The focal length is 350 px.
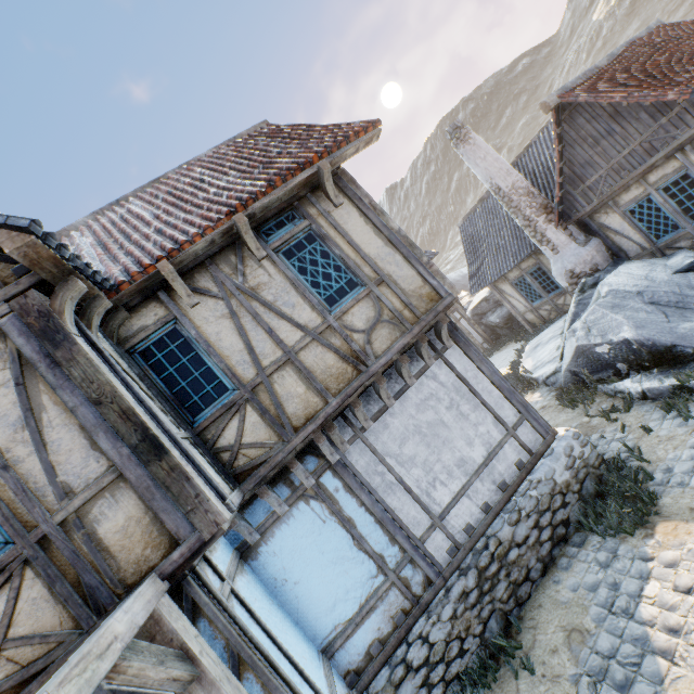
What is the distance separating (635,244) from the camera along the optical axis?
33.3 ft

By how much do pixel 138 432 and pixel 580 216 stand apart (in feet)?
41.3

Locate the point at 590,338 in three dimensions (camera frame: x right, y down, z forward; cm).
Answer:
(567, -19, 809)

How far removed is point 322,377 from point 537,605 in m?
4.48

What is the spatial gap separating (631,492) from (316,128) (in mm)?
8208

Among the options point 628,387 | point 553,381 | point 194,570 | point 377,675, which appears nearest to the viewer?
point 194,570

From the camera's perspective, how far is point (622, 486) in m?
5.38

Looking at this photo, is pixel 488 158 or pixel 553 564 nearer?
pixel 553 564

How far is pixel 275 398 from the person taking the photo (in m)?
4.75

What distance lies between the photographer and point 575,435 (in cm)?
596

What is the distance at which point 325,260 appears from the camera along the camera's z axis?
17.9 feet

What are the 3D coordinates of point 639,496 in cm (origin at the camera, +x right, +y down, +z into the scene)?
(437, 223, 519)

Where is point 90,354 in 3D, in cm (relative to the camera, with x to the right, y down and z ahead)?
(-257, 7, 347)

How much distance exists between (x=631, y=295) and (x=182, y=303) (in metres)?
9.47

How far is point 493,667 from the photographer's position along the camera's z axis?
461 centimetres

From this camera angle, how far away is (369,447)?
541 cm

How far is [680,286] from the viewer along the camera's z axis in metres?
7.76

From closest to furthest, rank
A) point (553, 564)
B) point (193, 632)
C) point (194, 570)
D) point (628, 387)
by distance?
point (193, 632)
point (194, 570)
point (553, 564)
point (628, 387)

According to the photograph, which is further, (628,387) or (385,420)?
(628,387)

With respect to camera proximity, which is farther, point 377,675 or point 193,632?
point 377,675

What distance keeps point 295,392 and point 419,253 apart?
3144 mm

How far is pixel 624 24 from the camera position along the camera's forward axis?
2205 inches

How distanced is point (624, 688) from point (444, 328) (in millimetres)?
4640
